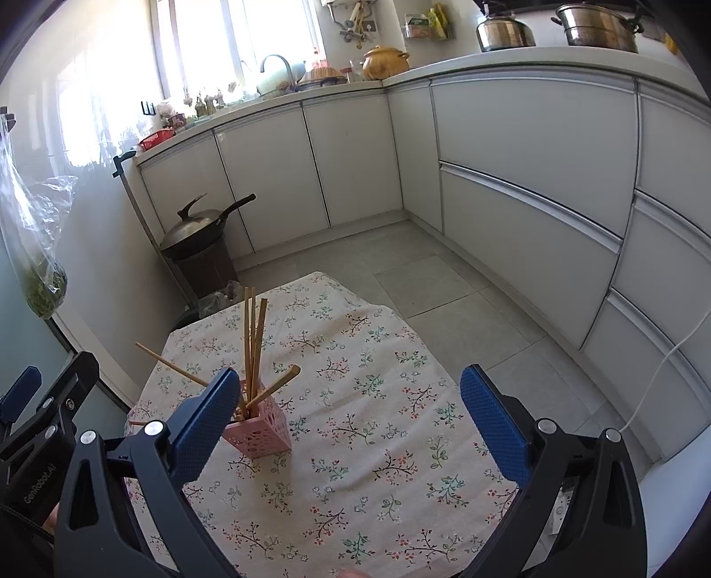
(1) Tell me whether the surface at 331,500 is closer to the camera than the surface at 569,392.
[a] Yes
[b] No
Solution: a
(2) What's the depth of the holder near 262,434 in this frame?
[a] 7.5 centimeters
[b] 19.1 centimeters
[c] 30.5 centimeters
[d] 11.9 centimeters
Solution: c
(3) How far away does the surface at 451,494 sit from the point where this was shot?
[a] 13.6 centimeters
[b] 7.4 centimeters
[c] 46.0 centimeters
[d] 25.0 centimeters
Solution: d
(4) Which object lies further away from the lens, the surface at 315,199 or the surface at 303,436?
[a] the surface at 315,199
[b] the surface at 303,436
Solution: a
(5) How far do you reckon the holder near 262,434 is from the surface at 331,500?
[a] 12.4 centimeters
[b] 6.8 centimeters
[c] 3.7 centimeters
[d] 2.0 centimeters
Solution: a
